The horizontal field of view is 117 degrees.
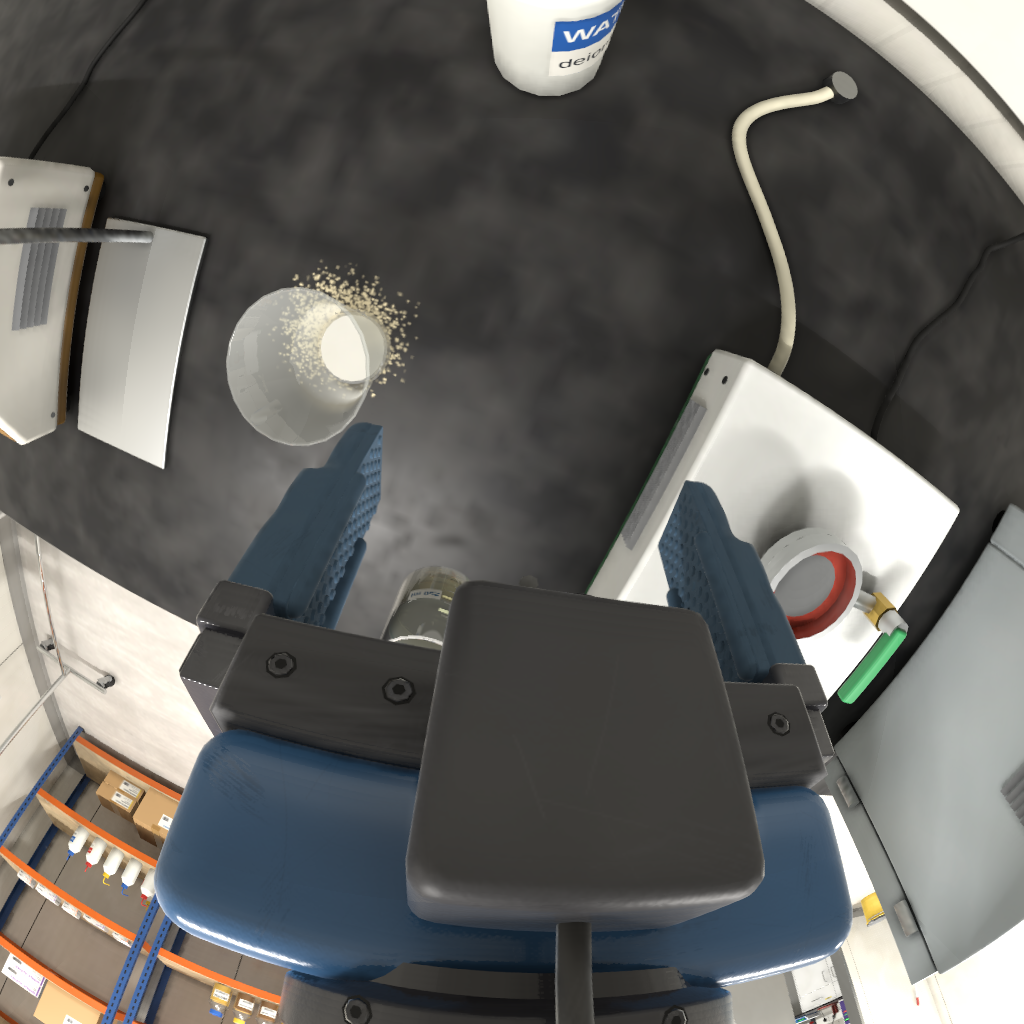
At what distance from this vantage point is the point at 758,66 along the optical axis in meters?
0.230

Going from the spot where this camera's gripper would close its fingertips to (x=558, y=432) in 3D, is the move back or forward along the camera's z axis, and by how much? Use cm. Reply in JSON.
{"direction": "forward", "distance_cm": 19.5}

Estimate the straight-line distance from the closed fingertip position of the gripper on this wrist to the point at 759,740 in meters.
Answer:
0.106

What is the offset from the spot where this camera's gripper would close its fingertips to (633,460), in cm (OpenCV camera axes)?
(8.3, -3.0, 20.2)

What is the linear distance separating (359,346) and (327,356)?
0.026 metres

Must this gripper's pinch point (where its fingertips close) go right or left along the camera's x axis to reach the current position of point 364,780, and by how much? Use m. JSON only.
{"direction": "left", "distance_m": 0.024}

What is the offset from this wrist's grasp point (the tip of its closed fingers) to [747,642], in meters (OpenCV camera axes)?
(0.046, 0.036, -0.059)

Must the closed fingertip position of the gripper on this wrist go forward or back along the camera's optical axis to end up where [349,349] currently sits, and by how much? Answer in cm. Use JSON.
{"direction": "forward", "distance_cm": 16.9}

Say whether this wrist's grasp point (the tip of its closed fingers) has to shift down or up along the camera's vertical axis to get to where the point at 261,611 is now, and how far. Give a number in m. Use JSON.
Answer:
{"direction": "down", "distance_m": 0.026}

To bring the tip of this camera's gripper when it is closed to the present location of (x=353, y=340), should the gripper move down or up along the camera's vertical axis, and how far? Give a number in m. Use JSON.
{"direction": "up", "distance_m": 0.112}

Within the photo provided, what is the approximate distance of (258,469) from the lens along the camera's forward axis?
1.207 ft

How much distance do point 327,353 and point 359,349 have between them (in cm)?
2.5

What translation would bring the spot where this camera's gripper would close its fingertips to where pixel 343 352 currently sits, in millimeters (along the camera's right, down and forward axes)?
(-125, -105, 170)

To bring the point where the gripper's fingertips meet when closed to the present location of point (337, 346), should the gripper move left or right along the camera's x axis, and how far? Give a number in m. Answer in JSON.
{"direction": "left", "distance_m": 0.129}

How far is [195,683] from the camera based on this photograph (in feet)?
0.226

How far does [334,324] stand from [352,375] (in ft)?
0.129

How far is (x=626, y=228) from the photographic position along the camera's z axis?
292mm

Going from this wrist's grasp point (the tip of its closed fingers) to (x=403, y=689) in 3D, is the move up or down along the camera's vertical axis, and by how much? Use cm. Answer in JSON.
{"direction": "down", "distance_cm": 3.2}

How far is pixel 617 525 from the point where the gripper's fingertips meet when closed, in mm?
236

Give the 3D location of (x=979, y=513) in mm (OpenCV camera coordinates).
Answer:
(496, 2, 368)
